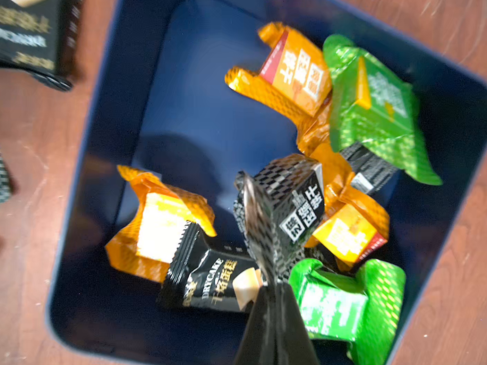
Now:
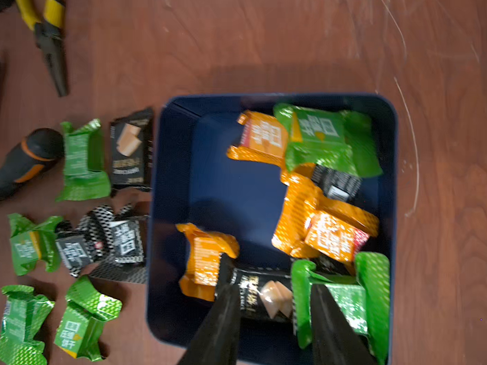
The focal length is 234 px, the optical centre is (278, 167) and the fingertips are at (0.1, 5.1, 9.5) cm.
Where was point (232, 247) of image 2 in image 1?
[209, 218]
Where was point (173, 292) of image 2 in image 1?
[95, 261]
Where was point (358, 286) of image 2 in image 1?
[362, 295]
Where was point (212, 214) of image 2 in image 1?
[175, 156]
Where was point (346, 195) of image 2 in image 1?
[370, 187]
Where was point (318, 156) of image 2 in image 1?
[370, 135]
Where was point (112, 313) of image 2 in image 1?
out of view
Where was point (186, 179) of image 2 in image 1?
[143, 93]
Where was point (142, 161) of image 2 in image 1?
[56, 28]
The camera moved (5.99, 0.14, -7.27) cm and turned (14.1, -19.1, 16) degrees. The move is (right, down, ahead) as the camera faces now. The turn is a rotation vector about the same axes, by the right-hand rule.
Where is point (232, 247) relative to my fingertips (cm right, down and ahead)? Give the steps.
Same point in image 1: (209, 218)
Lens distortion: small
With the camera's turn undone = (209, 218) rotated by (-14.1, 19.1, -16) degrees = (312, 288)
Shift in x = 312 - 232 = 80 px
Pixels from centre = 312 - 278 = 34 px
Depth = (focal length * move right - pixels from centre * move ahead) / shift = (234 * 5.99 - 34 * (-7.27)) / 80 = (1401.66 - (-247.18)) / 80 = 1648.84 / 80 = 20.6 cm
Right of the camera: about -4.0 cm
Down from the camera: about 6.6 cm
From the fingertips = (right, down, depth) - fingertips = (-4.0, 6.6, 20.6) - (0.1, 5.1, 9.5) = (-4.1, 1.5, 11.1) cm
Between the fingers? no
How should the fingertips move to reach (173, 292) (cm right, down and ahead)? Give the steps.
Same point in image 1: (95, 261)
Lens distortion: small, but non-square pixels can throw off triangulation
Estimated depth: about 22.2 cm
Right of the camera: about -9.9 cm
Down from the camera: about 11.0 cm
From the fingertips = (right, down, depth) - fingertips = (-9.9, 11.0, 22.2) - (0.1, 5.1, 9.5) = (-10.0, 5.9, 12.7) cm
Between the fingers? no
